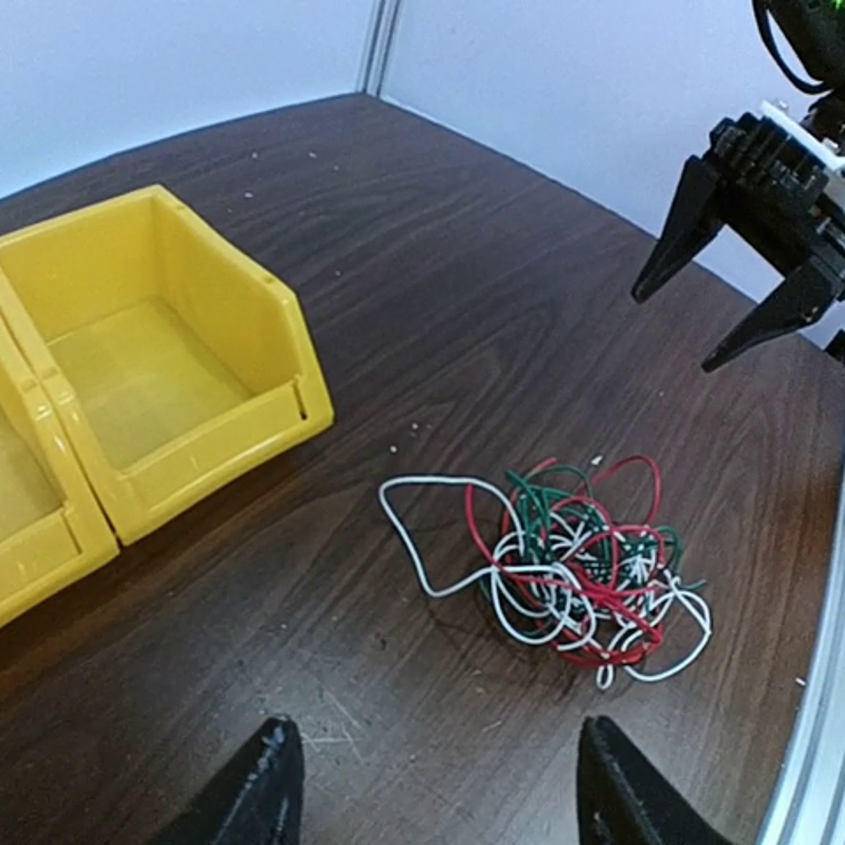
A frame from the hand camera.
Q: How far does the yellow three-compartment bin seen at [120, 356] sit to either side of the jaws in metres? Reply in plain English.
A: Centering the tool tip on the yellow three-compartment bin seen at [120, 356] calls for a sideways translation of 0.188 meters to the left.
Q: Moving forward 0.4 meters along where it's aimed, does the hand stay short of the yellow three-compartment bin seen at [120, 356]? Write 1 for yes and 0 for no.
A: 0
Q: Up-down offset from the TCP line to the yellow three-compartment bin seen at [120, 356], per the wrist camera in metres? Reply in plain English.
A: The TCP, moving up or down in the tool frame to center on the yellow three-compartment bin seen at [120, 356], needs to go 0.002 meters up.
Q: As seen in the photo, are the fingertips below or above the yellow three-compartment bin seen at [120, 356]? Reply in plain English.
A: In the photo, the fingertips are below the yellow three-compartment bin seen at [120, 356].
